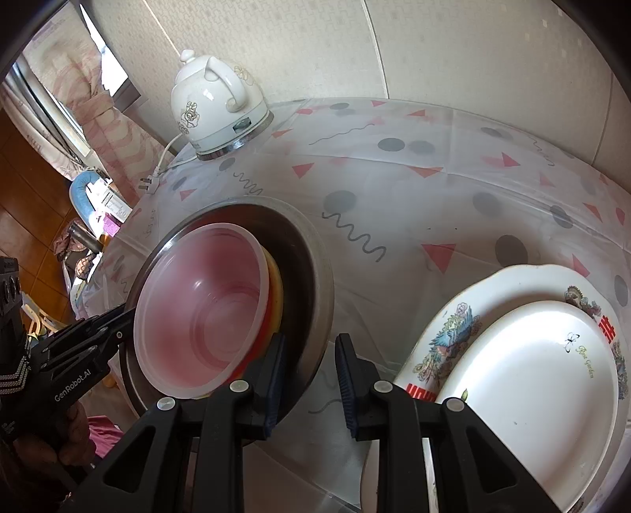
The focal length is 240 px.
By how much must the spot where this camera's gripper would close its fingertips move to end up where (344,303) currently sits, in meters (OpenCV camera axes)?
(0.022, -0.017, 0.036)

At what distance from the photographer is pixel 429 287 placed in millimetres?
151

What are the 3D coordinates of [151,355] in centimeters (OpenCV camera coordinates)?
(-10.7, 5.4, 13.2)

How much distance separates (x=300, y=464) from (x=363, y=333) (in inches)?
3.80

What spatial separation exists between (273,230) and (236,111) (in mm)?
268

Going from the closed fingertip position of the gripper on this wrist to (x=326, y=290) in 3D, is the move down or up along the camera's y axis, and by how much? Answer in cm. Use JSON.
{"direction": "up", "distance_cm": 2.9}

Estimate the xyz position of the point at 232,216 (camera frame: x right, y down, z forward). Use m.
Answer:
(-0.059, -0.045, 0.173)

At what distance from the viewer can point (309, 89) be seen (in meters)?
0.34

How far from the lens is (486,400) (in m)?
0.10

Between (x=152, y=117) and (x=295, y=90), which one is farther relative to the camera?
(x=152, y=117)

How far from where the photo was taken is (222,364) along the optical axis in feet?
0.52

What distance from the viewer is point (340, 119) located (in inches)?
11.34

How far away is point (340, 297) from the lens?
0.553ft

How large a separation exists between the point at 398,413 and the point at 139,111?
2.939 feet

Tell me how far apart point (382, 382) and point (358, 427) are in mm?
20

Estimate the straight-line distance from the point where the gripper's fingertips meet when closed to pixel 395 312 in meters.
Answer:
0.06

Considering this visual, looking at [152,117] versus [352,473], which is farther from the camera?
[152,117]

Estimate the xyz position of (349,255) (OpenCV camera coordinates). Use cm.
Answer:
(3.0, -1.5, 18.2)

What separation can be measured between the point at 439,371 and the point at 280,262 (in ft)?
0.35

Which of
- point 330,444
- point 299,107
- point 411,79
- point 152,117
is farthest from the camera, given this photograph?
point 152,117

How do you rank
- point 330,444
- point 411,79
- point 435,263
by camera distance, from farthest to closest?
point 411,79, point 435,263, point 330,444

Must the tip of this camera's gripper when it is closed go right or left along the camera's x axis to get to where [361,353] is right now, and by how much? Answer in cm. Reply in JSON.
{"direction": "right", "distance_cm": 3.1}

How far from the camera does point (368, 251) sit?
179 mm

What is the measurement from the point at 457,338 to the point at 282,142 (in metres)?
0.31

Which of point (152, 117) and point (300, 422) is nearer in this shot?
point (300, 422)

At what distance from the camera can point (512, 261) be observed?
0.14 metres

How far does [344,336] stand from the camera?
114mm
